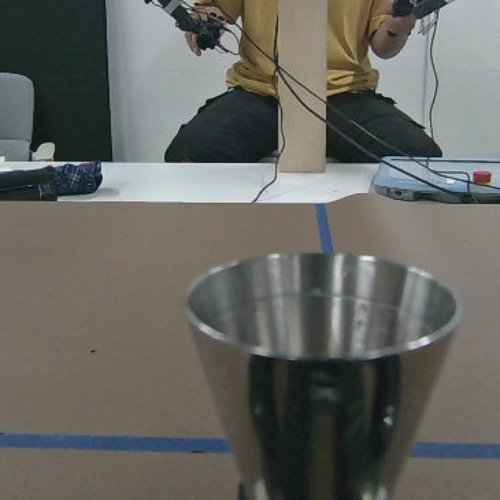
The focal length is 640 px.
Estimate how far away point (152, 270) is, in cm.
49.1
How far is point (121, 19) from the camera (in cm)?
244.1
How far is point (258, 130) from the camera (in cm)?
152.0
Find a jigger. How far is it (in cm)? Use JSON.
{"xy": [334, 380], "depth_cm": 17.7}
